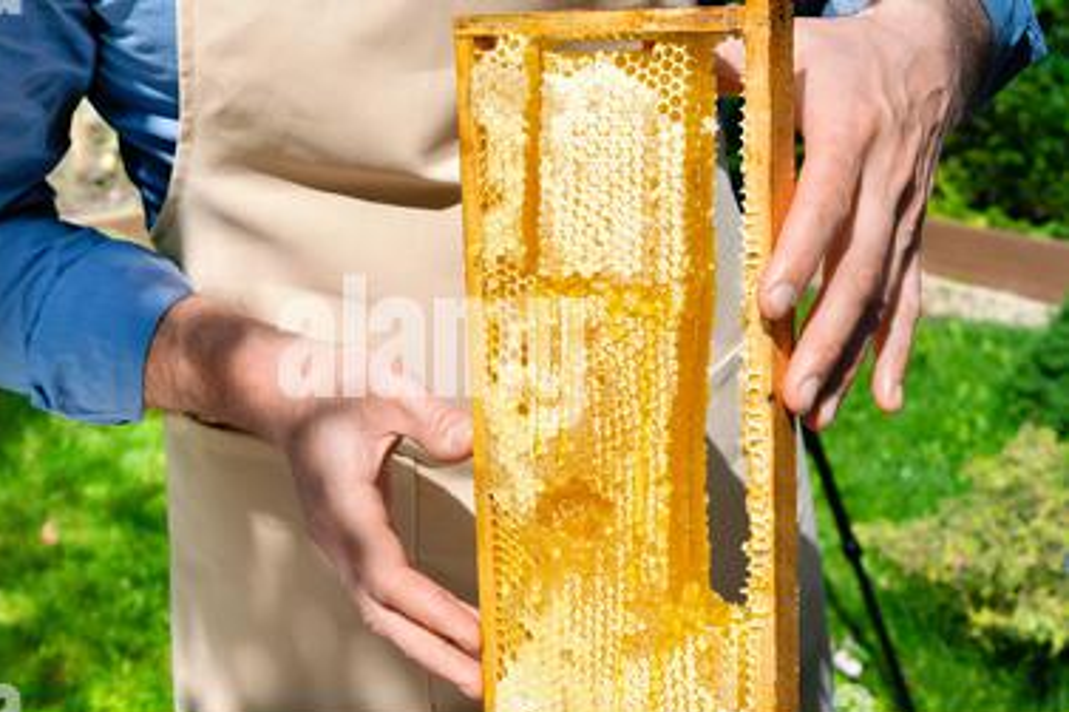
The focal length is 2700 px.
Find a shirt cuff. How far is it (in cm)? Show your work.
Pixel: (100, 333)
Edge pixels: (63, 415), (140, 248)
Size in the image = √((140 − 63)² + (415 − 248)²) = 184 px
Actual size ≈ 11.5 cm
Depth = focal length × actual size ÷ size in the image = 2700 × 11.5 ÷ 184 = 168.8 cm
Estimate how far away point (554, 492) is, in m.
1.490
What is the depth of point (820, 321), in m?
1.456
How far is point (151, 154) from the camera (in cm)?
179.6
